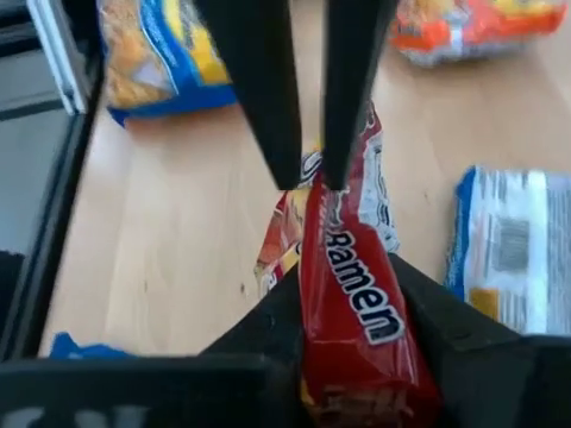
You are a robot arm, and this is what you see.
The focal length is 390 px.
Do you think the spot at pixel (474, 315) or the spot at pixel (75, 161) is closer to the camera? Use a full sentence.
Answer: In this photo, of the spot at pixel (474, 315) and the spot at pixel (75, 161), the one closer to the camera is the spot at pixel (474, 315).
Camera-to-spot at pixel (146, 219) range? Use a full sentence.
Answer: The spot at pixel (146, 219) has a depth from the camera of 289 mm.
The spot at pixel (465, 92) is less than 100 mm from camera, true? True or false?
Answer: False
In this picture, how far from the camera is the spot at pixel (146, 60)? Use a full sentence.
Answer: Relative to the camera, the spot at pixel (146, 60) sits at a depth of 291 mm.
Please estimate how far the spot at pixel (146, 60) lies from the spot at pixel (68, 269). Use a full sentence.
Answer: distance from the spot at pixel (146, 60) to the spot at pixel (68, 269) is roughly 164 mm
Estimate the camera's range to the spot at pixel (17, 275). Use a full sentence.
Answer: The camera's distance to the spot at pixel (17, 275) comes out to 289 mm.
